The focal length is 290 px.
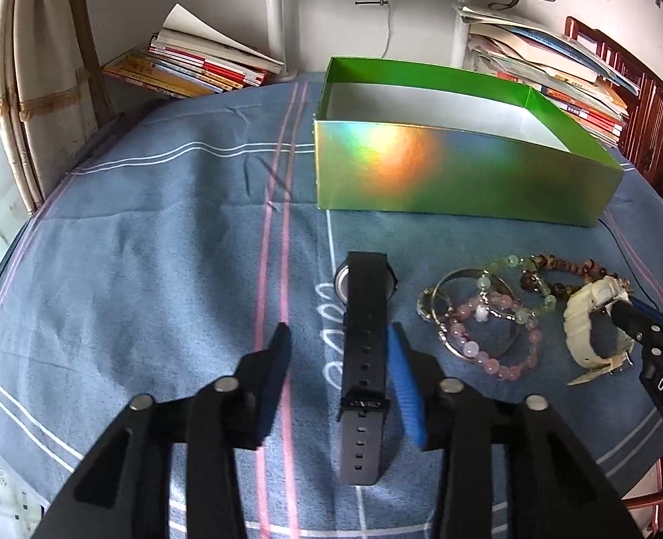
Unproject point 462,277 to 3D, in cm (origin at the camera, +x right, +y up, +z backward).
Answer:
(8.6, -0.6, -18.0)

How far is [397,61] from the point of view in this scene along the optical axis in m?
0.28

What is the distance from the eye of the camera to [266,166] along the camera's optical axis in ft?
0.85

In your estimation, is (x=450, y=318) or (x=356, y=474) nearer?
(x=356, y=474)

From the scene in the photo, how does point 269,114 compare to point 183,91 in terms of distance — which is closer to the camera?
point 269,114

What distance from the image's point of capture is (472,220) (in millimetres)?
211

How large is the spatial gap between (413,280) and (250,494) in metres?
0.15

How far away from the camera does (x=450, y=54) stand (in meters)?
0.46

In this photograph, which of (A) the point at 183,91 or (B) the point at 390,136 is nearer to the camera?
(B) the point at 390,136

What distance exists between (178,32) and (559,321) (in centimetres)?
56.6

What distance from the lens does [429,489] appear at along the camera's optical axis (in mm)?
104

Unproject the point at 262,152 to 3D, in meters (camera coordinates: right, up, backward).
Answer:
(-0.070, 0.118, -0.276)

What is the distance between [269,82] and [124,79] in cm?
26.7

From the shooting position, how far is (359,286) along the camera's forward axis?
137 mm

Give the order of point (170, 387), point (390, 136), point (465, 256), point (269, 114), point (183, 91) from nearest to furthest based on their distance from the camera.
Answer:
point (170, 387) < point (390, 136) < point (465, 256) < point (269, 114) < point (183, 91)

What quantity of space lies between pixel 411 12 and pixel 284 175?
48.8 cm

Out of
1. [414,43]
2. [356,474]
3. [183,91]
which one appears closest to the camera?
[356,474]

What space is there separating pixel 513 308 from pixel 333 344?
10.6 centimetres

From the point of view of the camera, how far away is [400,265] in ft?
0.61

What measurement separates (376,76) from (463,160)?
0.20 metres

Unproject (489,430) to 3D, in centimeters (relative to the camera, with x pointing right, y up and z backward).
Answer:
(3.8, -4.0, -5.6)

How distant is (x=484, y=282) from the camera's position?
157 mm

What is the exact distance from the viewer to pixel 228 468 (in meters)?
0.05
